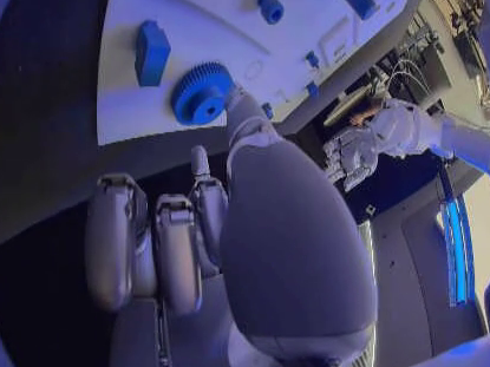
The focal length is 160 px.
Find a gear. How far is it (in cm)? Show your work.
Pixel: (203, 92)
Edge pixels: (177, 120), (227, 70)
Size in pixels = √((227 − 177)² + (120 − 70)²) = 71 px
True size ≈ 5.7 cm
Depth = focal length × true size / size in pixels = 160 × 5.7 / 71 = 12.8 cm
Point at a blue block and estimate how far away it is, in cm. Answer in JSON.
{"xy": [152, 53], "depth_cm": 6.1}
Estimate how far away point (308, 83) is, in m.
0.287
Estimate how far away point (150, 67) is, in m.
0.066
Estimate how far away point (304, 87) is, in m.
0.296
